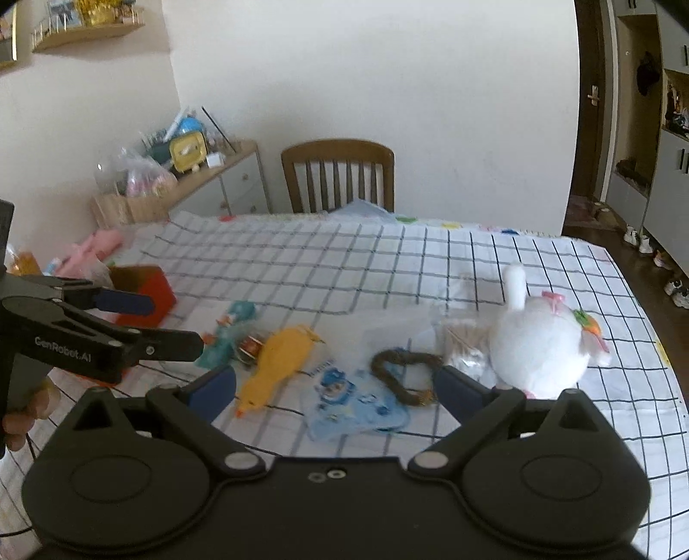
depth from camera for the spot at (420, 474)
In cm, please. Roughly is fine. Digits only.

5

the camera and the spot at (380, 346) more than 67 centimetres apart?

No

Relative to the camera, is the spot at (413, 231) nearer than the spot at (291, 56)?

Yes

